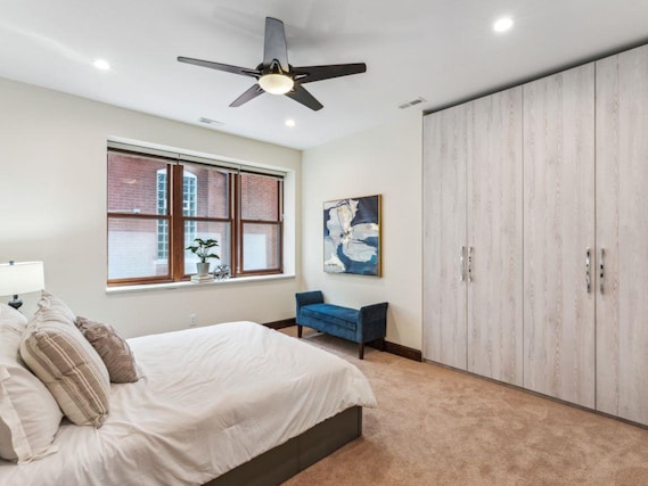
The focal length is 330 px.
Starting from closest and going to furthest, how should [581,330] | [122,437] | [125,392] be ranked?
[122,437]
[125,392]
[581,330]

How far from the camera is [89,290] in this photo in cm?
343

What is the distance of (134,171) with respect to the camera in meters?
4.04

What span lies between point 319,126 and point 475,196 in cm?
209

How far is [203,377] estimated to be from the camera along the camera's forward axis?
1.92 m

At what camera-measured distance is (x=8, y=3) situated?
80.5 inches

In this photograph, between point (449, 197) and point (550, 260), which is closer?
point (550, 260)

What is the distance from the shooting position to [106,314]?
11.6 ft

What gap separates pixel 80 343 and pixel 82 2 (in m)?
2.04

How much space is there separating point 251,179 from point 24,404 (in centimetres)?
415

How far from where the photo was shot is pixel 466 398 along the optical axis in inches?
110

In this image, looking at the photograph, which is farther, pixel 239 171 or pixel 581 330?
pixel 239 171

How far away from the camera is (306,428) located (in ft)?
6.06

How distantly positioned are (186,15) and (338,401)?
8.75 feet

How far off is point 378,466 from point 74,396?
1640mm

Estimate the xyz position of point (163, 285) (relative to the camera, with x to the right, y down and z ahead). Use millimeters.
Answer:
(-1953, 513, 3996)

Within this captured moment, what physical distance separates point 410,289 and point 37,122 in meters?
4.16

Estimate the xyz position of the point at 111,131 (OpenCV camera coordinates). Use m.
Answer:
(-2.31, -1.21, 3.56)

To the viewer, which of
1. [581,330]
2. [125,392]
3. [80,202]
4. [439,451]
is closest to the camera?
[125,392]

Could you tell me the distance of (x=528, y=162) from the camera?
2.87 meters

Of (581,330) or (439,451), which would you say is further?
(581,330)

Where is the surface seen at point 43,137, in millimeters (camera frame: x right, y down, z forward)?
(-2699, -1023, 3173)

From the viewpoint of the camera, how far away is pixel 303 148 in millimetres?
5183
